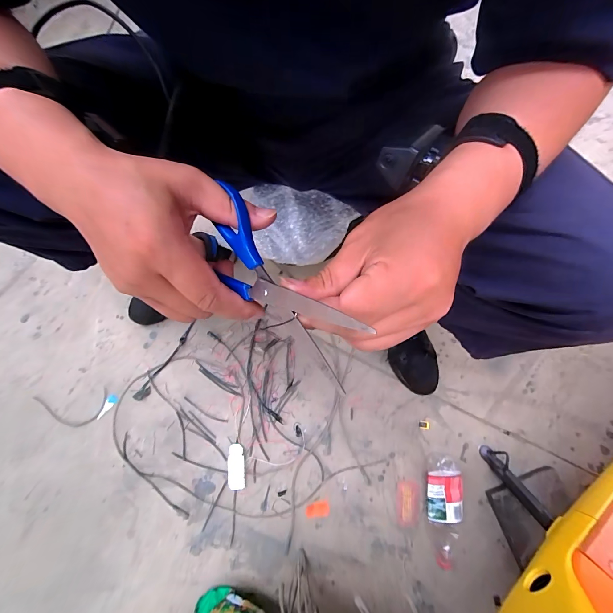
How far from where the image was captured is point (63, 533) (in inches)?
24.98

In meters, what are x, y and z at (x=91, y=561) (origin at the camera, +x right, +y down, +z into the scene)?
(-0.452, 0.535, 0.625)

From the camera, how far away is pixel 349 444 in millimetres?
670

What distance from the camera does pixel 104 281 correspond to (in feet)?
2.464

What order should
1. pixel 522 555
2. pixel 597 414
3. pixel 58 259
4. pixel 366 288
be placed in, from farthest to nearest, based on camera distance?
1. pixel 597 414
2. pixel 522 555
3. pixel 58 259
4. pixel 366 288

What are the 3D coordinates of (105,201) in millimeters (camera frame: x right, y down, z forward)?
(-121, -63, 179)

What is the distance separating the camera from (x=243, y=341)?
0.717 meters

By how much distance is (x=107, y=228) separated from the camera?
0.582 ft

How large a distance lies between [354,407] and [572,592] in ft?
1.332

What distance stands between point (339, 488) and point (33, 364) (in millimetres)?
758

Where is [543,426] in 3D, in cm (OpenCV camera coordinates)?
(54.5, 27.5, 68.5)

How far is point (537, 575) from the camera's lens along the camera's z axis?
1.463 ft

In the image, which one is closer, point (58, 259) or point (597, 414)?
point (58, 259)

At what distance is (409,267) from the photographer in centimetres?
14.6

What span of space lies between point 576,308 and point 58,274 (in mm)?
973

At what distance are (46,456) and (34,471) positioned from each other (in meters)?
0.041

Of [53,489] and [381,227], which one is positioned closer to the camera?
[381,227]

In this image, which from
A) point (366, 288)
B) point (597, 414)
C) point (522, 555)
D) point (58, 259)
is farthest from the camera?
point (597, 414)

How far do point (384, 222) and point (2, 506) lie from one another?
3.147 feet

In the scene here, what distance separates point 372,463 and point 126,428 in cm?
55.9

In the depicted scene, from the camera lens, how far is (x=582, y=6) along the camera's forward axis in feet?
0.617

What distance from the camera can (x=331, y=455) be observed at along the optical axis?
663 mm

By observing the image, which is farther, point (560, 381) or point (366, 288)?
point (560, 381)
